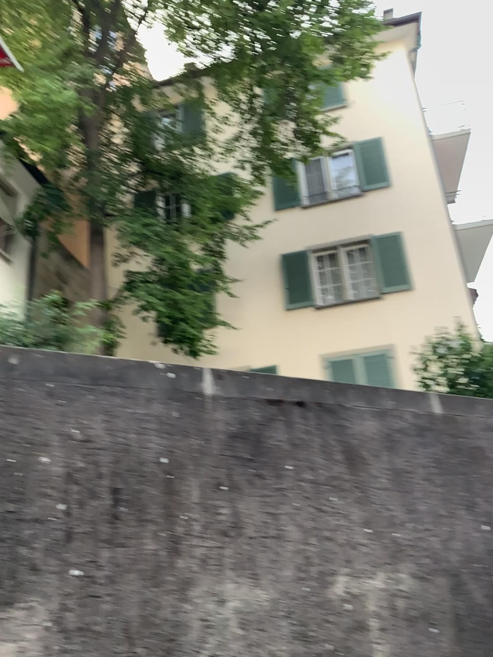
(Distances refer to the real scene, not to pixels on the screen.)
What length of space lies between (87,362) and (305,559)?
1.39m

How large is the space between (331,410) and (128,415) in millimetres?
1228

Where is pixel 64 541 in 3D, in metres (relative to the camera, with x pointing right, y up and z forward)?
(-0.70, -0.82, 2.12)

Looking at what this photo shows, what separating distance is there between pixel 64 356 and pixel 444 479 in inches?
94.3

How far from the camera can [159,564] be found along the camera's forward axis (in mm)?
2262

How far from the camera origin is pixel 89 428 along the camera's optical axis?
2363 millimetres

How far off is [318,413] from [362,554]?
76 cm

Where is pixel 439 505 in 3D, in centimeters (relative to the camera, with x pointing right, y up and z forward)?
(114, -107, 329)

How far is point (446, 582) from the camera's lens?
3.05 meters

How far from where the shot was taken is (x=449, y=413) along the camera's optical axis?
3756mm

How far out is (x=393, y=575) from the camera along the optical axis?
2877 millimetres

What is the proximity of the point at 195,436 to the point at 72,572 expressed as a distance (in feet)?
2.60

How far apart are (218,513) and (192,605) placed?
0.40 m

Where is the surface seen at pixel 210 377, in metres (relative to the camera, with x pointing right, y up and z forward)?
(-0.19, -0.26, 2.81)

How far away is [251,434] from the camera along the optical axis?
2809mm

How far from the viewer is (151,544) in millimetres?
2281

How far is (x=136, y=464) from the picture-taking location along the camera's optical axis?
240cm

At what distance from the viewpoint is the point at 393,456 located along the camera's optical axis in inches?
129
